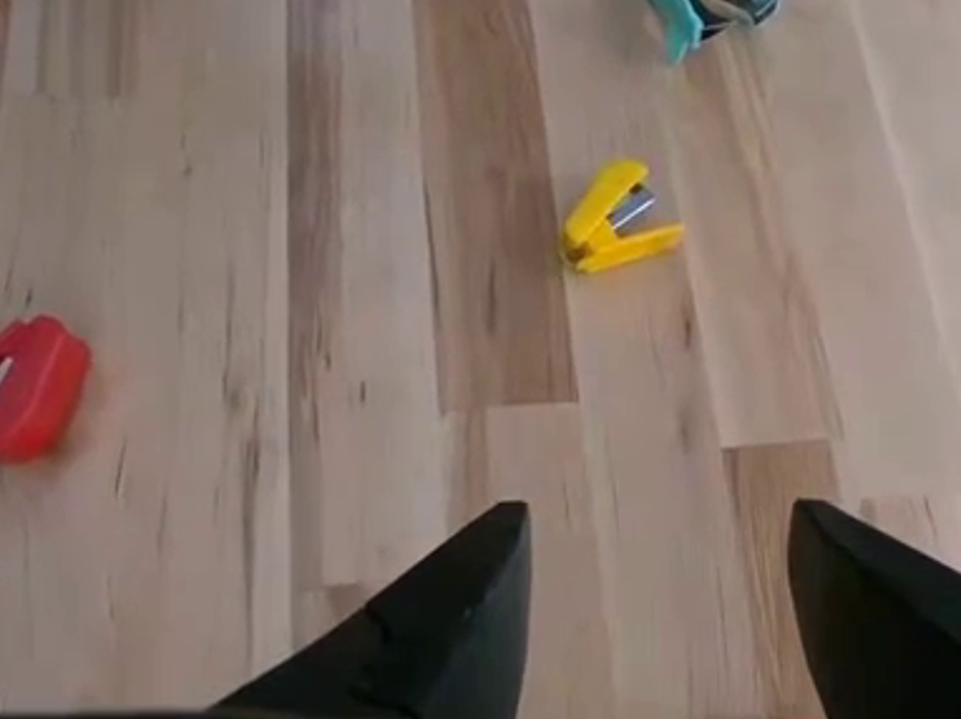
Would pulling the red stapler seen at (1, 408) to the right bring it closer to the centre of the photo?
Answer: yes
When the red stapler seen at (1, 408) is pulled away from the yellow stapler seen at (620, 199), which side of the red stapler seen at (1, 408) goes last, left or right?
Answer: right
